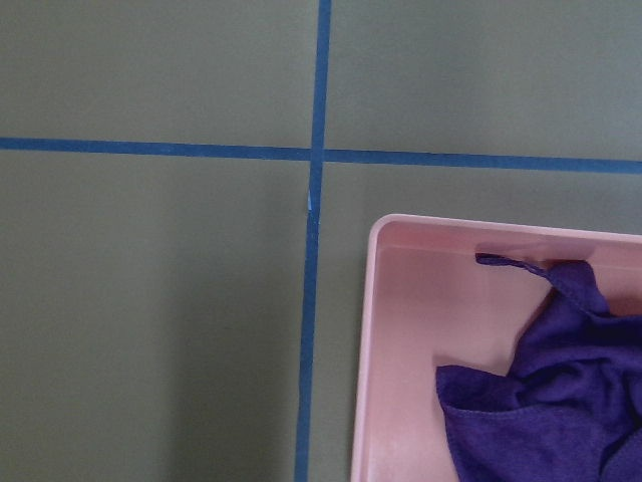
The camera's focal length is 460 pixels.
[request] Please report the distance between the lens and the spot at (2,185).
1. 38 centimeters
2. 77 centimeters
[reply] 1
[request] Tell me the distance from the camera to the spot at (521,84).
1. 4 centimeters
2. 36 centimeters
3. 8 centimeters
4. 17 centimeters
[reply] 2
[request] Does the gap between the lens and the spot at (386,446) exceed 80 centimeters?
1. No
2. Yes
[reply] 1
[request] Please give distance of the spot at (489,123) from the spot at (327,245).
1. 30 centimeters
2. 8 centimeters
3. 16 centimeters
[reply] 3
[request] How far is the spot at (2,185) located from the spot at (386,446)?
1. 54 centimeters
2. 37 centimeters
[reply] 2
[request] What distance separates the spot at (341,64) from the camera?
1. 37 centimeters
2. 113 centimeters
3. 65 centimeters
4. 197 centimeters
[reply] 1
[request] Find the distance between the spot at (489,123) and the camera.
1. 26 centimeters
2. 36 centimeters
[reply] 2
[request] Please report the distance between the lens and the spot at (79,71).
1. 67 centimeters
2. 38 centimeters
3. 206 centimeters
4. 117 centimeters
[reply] 2
